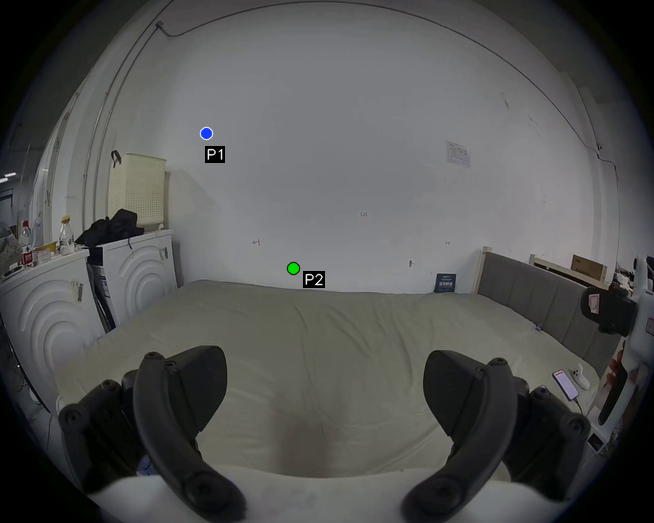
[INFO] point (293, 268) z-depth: 117.5 cm.
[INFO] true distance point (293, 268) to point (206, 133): 112.3 cm.
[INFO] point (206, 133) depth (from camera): 95.8 cm.
